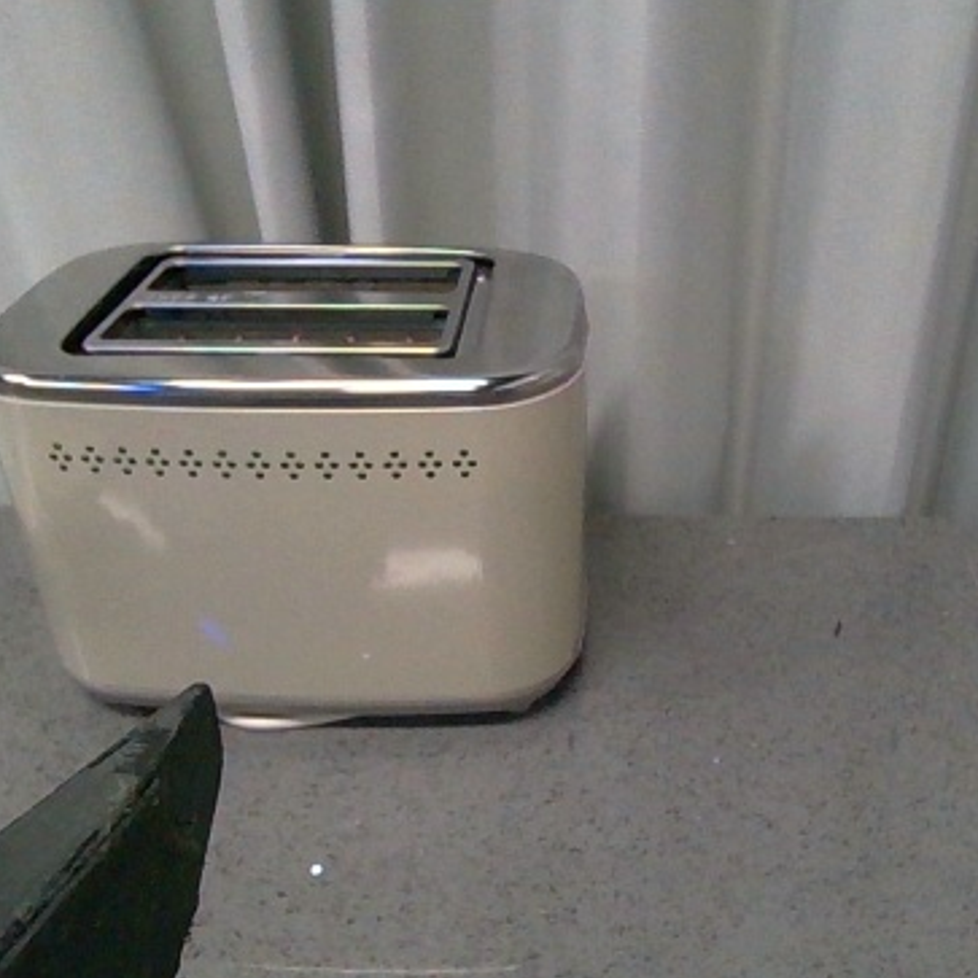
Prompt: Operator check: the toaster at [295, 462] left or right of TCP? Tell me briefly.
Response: Going by the photo, left.

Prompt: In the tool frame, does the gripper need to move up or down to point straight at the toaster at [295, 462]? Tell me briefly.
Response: Shift down.

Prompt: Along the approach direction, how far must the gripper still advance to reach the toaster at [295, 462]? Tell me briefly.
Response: It's 29 cm.

